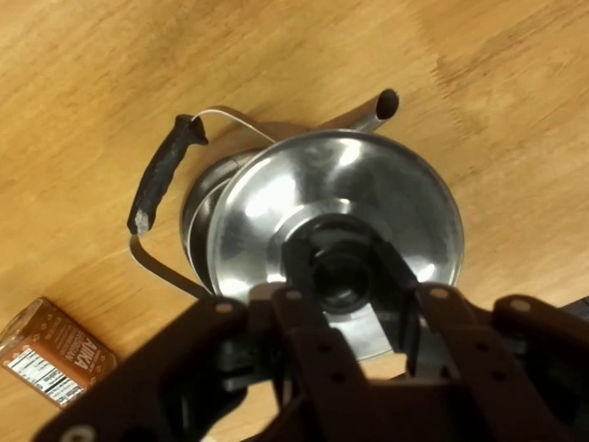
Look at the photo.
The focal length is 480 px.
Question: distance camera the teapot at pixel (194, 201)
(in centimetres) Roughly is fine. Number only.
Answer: 30

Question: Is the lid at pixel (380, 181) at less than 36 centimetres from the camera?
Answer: yes

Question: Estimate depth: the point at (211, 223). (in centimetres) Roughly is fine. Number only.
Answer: 18

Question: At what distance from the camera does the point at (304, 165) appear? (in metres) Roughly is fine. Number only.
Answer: 0.17

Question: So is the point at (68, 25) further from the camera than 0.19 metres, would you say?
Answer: yes

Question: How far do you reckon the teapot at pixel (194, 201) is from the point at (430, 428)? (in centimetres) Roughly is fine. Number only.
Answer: 24

